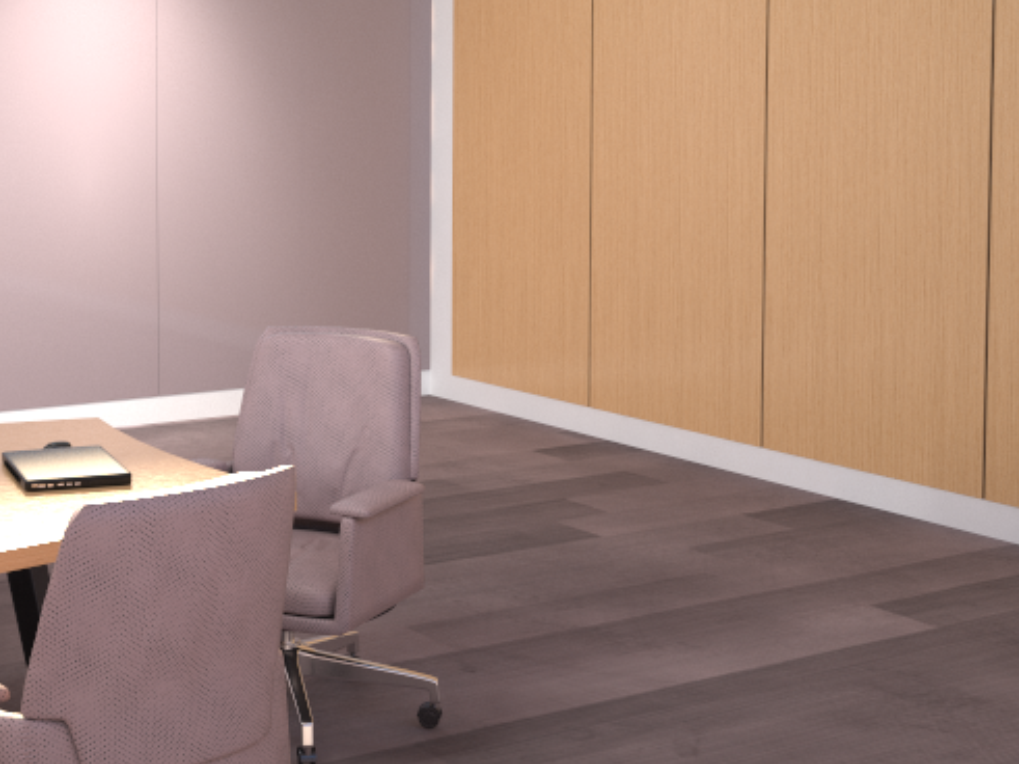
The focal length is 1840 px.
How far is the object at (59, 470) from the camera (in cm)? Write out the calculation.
Endpoints: (9, 471), (121, 465)
Physical size ~ 24.6 cm
Size in pixels = sqrt((121 - 9)**2 + (471 - 465)**2) = 112 px
Distance from the camera = focal length * physical size / size in pixels = 1840 * 24.6 / 112 = 404.1 cm
